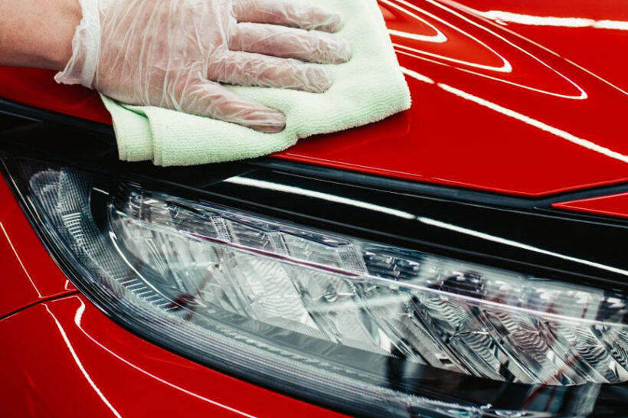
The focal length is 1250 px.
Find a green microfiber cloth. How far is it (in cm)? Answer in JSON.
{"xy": [302, 110], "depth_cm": 82.0}
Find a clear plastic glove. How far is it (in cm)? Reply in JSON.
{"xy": [199, 44], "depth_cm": 89.2}
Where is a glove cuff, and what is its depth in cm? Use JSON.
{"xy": [85, 38], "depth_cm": 87.1}
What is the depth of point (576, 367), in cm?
77.6
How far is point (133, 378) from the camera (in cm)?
78.5
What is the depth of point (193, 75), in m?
0.88
